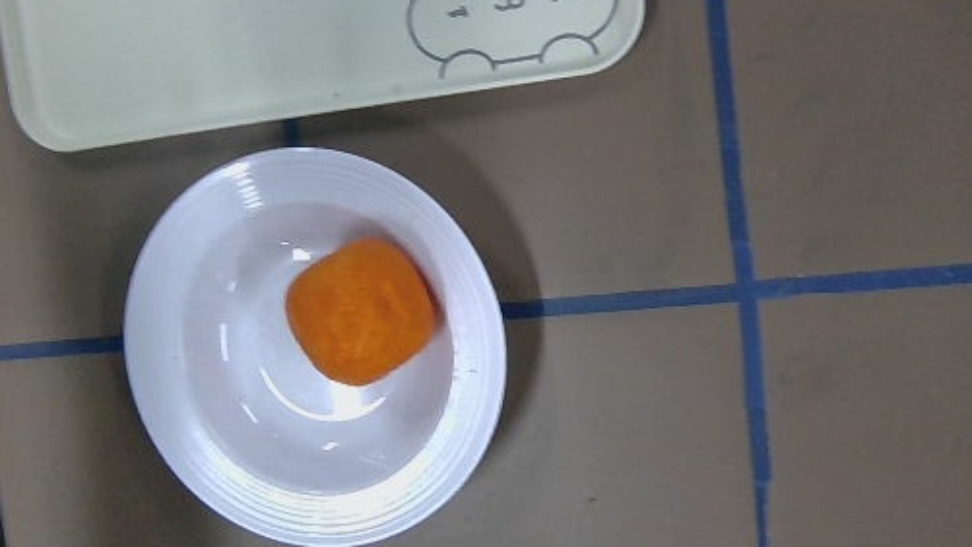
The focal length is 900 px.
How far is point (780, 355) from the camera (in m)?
0.475
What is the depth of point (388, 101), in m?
0.499
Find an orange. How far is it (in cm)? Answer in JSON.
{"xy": [359, 309], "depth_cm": 44.9}
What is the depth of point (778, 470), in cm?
48.0
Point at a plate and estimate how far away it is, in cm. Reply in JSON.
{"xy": [311, 460], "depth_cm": 52.1}
